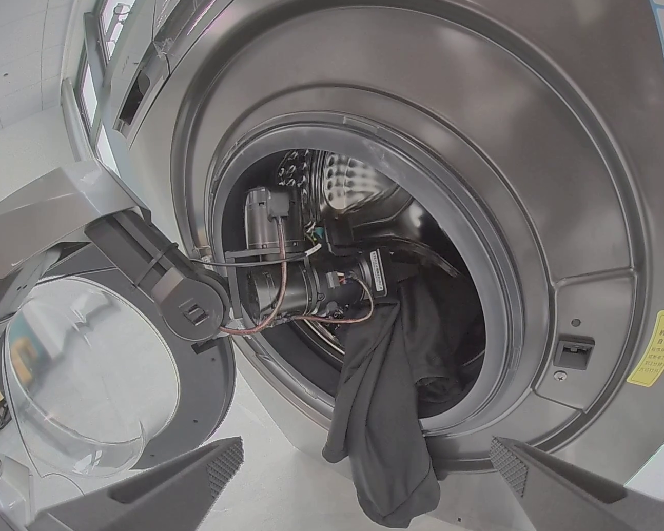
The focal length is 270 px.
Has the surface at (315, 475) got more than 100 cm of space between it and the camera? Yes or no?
no
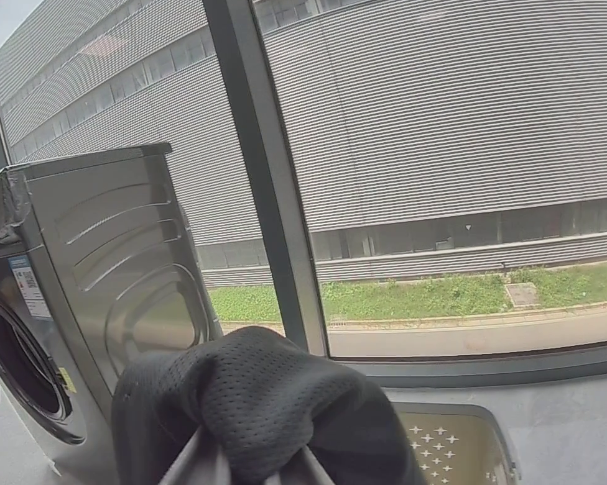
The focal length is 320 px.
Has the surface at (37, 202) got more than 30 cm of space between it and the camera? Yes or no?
yes
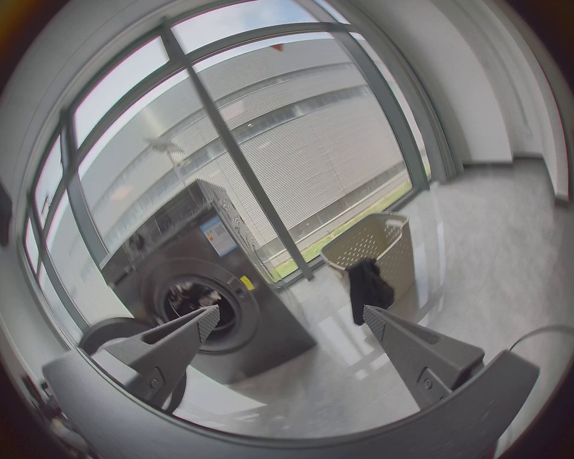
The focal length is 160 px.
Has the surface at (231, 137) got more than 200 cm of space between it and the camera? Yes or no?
no
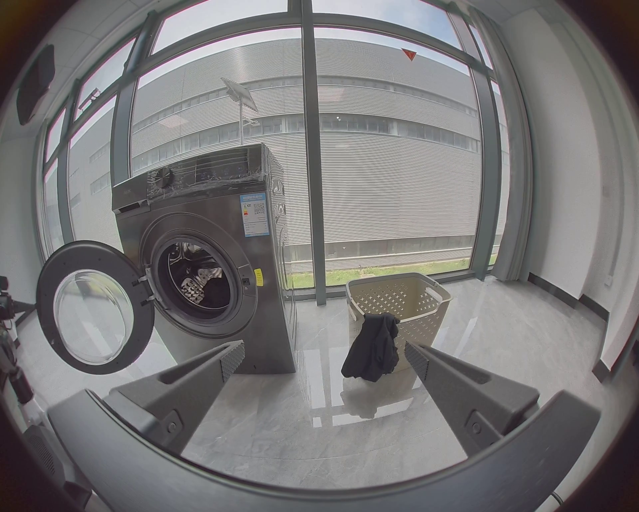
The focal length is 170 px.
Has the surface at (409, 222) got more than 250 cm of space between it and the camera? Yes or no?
no
